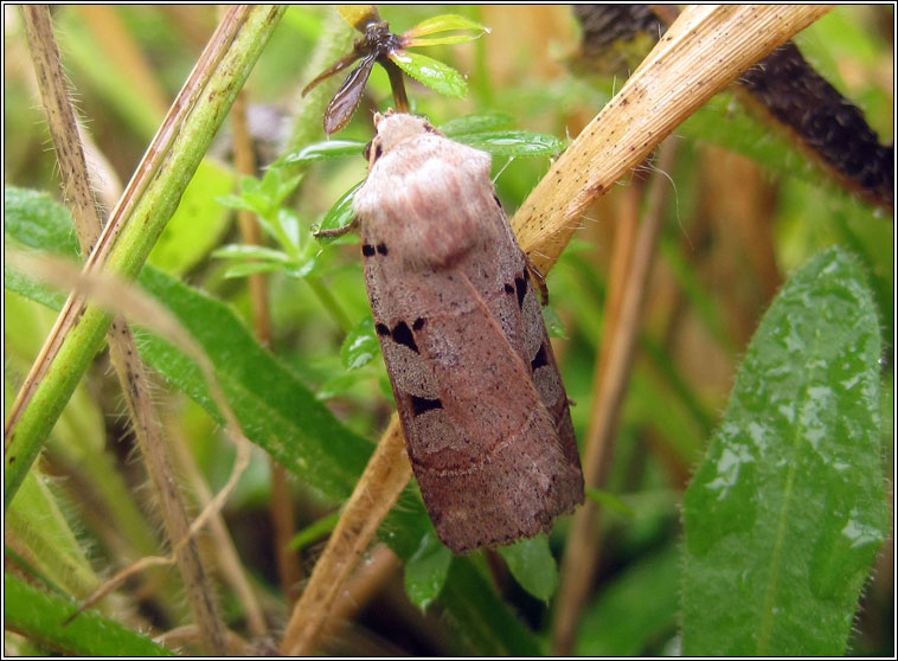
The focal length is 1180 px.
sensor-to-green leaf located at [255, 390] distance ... 5.9cm
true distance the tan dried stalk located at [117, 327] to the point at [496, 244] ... 1.7cm
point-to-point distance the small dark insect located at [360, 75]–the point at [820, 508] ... 2.9cm
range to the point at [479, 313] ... 5.2cm
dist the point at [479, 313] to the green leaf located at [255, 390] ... 1.3cm
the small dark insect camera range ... 5.2cm
